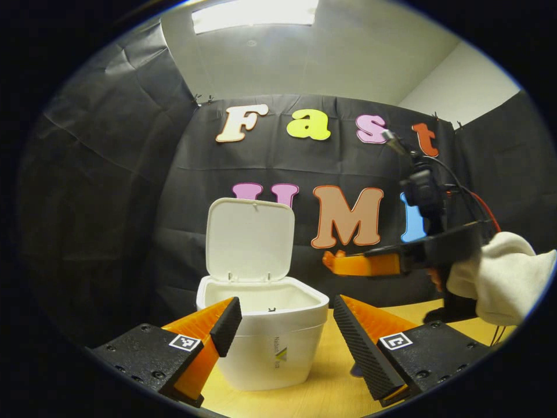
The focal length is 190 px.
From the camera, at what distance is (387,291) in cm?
65.4

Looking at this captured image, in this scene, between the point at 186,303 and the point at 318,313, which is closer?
the point at 318,313

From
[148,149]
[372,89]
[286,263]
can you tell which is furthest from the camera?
[372,89]

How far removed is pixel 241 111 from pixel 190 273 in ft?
3.302

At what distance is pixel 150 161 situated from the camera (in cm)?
65.9

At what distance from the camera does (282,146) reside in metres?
0.811

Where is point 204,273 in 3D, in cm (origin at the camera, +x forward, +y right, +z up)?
(75.1, -34.5, -33.6)

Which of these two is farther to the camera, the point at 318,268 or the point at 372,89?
the point at 372,89

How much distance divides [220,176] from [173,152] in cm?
34.7

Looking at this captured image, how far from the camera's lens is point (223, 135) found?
33.91 inches

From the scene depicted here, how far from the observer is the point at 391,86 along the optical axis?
1401 millimetres

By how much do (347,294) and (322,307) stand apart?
0.571m

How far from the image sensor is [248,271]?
35.8cm

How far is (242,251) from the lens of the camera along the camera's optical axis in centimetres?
35.4

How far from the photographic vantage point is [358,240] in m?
0.709

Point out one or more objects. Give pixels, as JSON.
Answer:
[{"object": "white desktop bin", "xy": [266, 342]}, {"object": "white sleeve", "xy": [503, 278]}]

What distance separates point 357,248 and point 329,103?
89.4cm

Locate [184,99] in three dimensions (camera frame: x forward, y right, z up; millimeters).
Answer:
(760, -541, 699)
